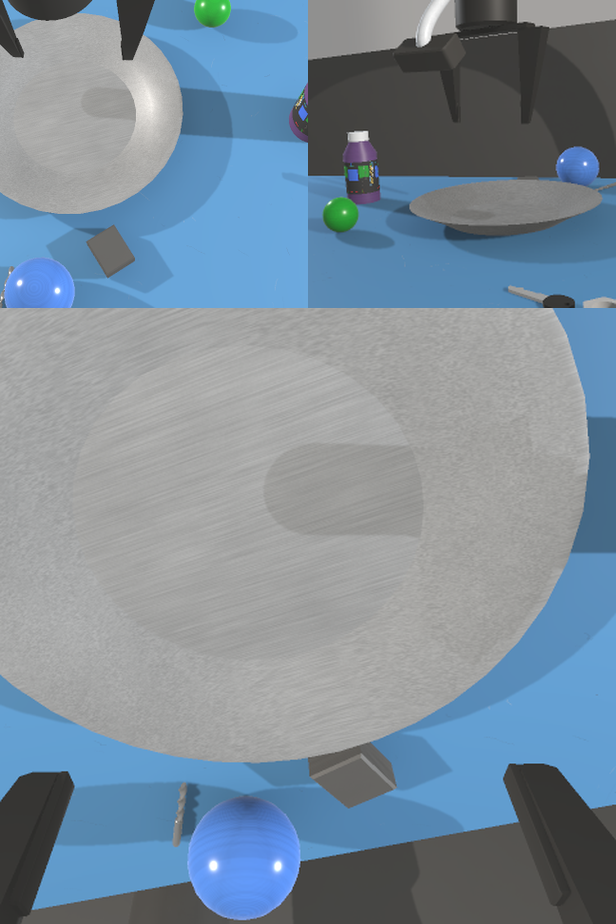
The plate at (236,508) and the ball at (244,858) are 17 centimetres apart.
Of the plate at (236,508) and the ball at (244,858), the one sitting further away is the ball.
Looking through the camera, point (543,717) is about 28 centimetres away.
The segment joining the block at (353,774) and point (543,717) has a length of 10 centimetres.
In this image, the depth of the block at (353,774) is roughly 27 centimetres.
The nearer to the camera, of point (241,833) and point (201,564), is point (201,564).
